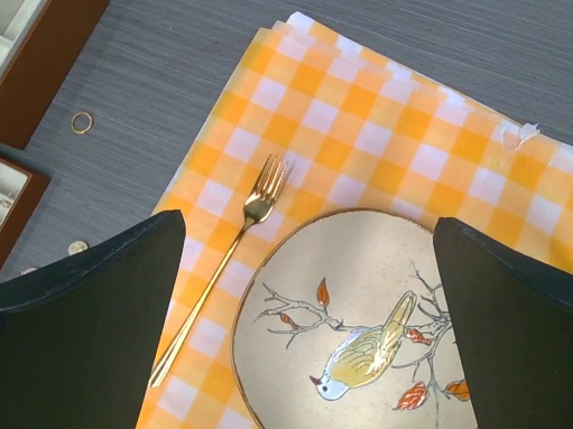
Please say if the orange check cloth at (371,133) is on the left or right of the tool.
right
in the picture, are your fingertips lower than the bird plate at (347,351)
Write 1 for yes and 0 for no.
0
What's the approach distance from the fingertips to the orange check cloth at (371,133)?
18 cm
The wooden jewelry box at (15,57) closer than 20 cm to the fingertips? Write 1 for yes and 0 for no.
0
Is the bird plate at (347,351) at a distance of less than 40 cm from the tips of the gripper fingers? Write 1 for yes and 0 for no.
1
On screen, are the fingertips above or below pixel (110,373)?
above
